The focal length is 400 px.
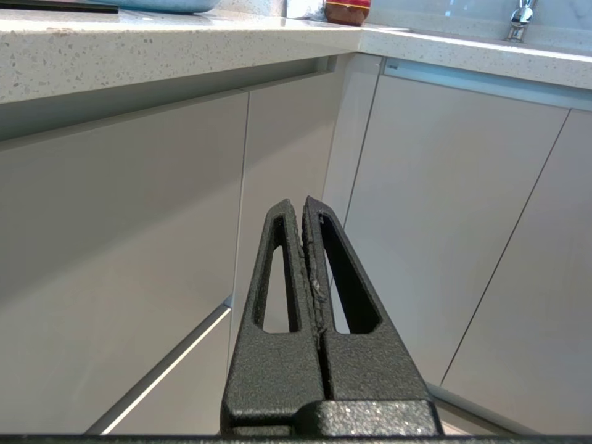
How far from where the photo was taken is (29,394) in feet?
1.086

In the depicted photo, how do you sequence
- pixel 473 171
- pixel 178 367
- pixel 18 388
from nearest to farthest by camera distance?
pixel 18 388, pixel 178 367, pixel 473 171

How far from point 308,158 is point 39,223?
51.5 cm

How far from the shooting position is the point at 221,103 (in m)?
0.444

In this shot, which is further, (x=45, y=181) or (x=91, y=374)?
(x=91, y=374)

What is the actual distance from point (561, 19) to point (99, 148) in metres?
1.258

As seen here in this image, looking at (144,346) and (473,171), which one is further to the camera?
(473,171)

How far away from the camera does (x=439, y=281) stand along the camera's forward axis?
902 millimetres

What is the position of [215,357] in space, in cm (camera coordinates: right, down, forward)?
(-14.0, 23.1, 67.0)

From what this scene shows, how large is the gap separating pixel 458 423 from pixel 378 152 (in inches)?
28.96

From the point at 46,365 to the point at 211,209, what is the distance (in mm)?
248

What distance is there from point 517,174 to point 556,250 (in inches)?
6.38

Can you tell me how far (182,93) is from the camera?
0.401 m

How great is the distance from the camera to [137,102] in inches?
13.61

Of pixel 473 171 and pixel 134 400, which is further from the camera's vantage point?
pixel 473 171

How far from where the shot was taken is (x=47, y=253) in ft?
0.991

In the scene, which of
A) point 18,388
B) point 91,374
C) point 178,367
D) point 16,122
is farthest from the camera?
point 178,367

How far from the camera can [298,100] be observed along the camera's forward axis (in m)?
0.622

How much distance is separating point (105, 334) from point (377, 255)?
0.665 m

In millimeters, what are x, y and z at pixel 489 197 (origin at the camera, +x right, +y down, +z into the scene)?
(361, -47, 788)

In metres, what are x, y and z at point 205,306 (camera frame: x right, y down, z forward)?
(-0.136, 0.125, 0.578)

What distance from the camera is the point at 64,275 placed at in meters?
0.325

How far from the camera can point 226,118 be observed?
1.518 ft
